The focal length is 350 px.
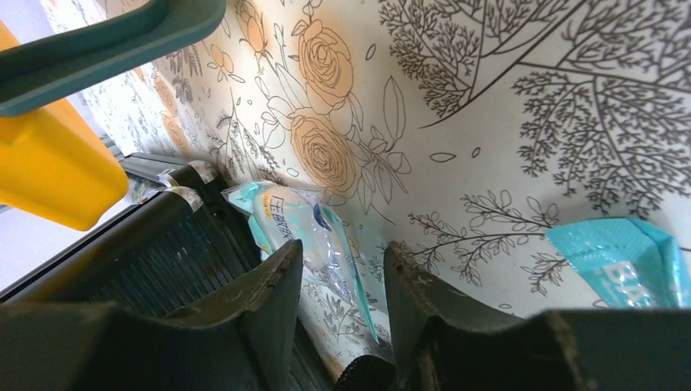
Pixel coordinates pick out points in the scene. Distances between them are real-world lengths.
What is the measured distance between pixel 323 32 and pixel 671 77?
87 mm

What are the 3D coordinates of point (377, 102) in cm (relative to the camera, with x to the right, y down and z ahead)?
(1.0, -3.1, 11.1)

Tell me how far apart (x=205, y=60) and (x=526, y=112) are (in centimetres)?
15.6

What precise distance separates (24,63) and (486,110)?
12.0 cm

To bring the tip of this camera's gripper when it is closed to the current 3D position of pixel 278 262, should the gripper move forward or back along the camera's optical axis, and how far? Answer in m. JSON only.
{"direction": "back", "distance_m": 0.041}

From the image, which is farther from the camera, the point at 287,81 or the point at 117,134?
the point at 117,134

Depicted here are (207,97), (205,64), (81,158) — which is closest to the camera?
(81,158)

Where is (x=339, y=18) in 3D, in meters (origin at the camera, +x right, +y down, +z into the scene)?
(-0.002, -0.054, 0.103)

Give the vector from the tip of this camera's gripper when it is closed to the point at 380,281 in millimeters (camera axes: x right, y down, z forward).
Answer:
(19, 22, 24)

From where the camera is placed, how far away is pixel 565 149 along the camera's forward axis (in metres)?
0.079

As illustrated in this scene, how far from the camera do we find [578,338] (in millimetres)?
32

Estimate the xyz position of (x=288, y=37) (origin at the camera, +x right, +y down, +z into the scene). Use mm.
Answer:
(-21, -57, 123)

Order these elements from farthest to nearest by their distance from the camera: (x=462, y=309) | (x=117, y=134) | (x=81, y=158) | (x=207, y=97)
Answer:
(x=117, y=134) → (x=207, y=97) → (x=81, y=158) → (x=462, y=309)

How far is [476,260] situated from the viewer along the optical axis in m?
0.118

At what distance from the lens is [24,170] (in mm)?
102

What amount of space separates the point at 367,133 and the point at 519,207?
0.054 meters

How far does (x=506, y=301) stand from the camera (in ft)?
0.391

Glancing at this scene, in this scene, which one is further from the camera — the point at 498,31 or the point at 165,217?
the point at 165,217

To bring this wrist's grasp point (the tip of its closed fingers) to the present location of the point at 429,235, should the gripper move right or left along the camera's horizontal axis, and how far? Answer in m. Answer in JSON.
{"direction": "right", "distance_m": 0.032}

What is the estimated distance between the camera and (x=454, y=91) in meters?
0.090

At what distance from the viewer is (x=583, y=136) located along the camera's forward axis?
7.5 centimetres

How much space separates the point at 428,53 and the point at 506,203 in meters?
0.046

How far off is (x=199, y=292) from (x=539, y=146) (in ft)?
0.594

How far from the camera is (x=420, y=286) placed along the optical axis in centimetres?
9.0

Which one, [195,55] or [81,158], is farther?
[195,55]

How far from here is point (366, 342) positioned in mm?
233

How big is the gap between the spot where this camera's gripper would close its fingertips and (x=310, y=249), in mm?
40
